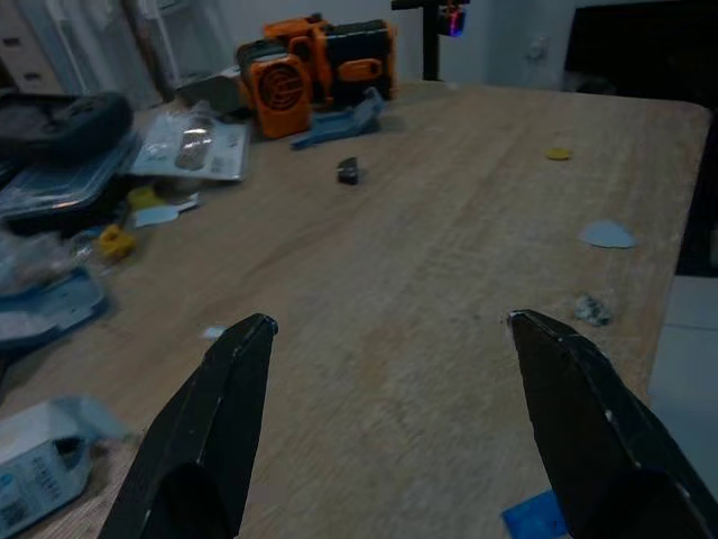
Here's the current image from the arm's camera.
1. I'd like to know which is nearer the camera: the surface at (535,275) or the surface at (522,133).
surface at (535,275)
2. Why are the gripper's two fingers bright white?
They aren't white; they're black.
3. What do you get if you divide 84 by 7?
Dividing 84 by 7 gives 12.
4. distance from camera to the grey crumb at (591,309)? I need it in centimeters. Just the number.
27.9
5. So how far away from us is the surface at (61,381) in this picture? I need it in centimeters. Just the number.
31.2
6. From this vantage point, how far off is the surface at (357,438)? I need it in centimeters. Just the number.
24.0
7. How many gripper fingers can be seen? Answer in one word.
Two
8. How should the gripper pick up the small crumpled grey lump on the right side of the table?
Gently, with a light pinch.
